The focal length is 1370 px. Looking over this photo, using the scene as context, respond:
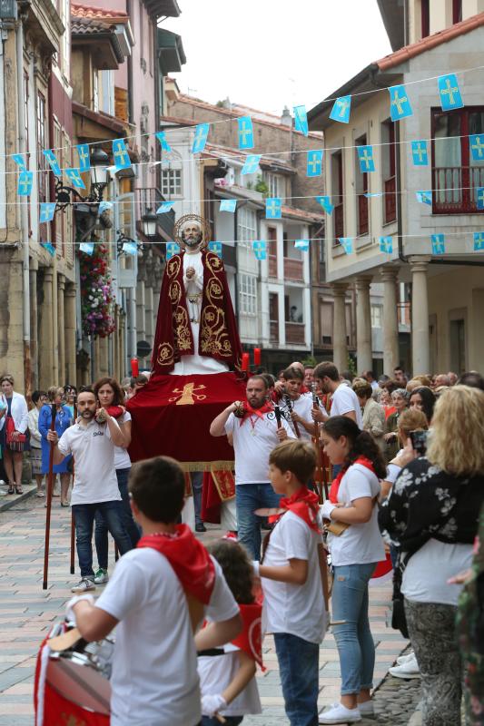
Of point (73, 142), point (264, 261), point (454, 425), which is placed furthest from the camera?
point (264, 261)

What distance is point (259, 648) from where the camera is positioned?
5504mm

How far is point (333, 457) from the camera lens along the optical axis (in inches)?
287

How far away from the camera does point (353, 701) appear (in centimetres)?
725

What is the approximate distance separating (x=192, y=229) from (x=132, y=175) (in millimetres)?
26821

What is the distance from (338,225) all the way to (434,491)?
28669 mm

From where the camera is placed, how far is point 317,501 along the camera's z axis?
665 centimetres

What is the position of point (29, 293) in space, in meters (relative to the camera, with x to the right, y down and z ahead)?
(-3.98, -1.30, 25.75)

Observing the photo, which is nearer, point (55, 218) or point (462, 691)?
point (462, 691)

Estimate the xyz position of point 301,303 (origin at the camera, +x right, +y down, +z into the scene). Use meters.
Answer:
(3.13, -3.15, 72.88)

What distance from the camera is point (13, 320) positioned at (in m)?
25.3

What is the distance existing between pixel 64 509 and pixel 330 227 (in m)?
16.1

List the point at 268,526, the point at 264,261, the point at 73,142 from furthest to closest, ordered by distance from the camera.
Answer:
the point at 264,261
the point at 73,142
the point at 268,526

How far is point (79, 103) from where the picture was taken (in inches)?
1396

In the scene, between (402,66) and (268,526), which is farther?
(402,66)

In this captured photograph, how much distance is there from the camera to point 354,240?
107 ft

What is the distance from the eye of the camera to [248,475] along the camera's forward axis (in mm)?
11453

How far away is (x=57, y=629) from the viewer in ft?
15.5

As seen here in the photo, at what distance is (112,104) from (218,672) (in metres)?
40.6

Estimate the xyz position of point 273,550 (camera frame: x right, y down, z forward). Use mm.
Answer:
(148, 876, 6418)

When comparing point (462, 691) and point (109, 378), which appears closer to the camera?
point (462, 691)

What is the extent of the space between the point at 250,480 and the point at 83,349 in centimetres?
2348

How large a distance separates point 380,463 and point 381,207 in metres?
23.5
